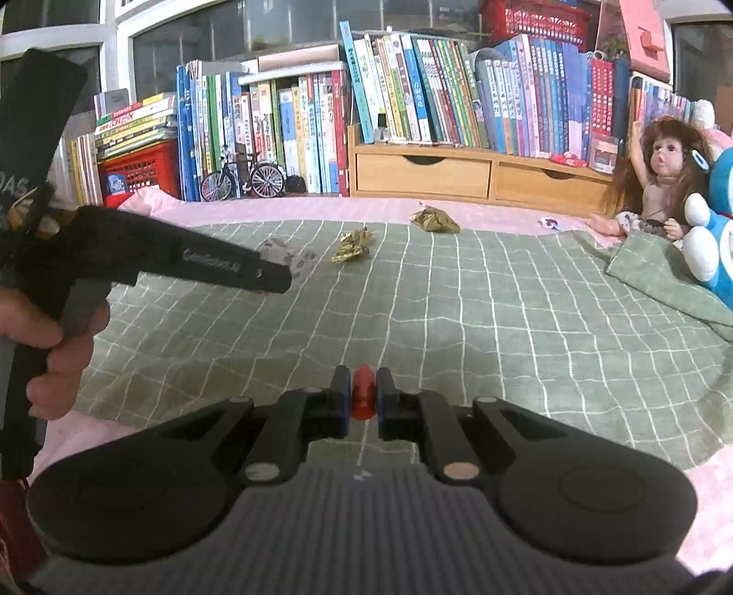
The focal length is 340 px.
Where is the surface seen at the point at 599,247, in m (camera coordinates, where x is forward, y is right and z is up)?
(0.358, 0.300, 0.057)

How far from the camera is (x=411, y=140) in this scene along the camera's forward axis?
1.883ft

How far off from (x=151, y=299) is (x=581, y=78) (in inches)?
28.90

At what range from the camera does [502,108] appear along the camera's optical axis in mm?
480

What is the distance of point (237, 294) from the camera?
31.2cm

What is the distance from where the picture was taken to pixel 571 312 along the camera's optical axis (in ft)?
0.903

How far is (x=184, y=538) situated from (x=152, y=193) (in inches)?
28.74

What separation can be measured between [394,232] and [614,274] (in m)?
0.283

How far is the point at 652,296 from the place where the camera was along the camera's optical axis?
286 millimetres

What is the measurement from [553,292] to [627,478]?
29.8 centimetres

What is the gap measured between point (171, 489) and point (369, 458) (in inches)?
5.52

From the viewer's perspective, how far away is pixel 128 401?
7.69 inches

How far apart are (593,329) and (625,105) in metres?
0.482

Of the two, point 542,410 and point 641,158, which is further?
point 641,158

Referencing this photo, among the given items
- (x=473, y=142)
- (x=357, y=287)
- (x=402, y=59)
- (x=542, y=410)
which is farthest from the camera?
(x=473, y=142)

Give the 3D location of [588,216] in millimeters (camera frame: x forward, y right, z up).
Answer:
(512, 406, 139)

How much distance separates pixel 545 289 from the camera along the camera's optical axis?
30.9 centimetres

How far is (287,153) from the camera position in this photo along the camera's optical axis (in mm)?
619

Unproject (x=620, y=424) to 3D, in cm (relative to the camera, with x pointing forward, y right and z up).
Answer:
(16.7, 17.0, -8.8)

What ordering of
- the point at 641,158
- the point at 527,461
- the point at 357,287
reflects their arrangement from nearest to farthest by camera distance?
1. the point at 527,461
2. the point at 357,287
3. the point at 641,158

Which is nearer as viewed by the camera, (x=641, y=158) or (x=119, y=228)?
(x=119, y=228)

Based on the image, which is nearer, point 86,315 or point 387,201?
point 86,315

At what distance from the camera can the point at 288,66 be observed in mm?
520
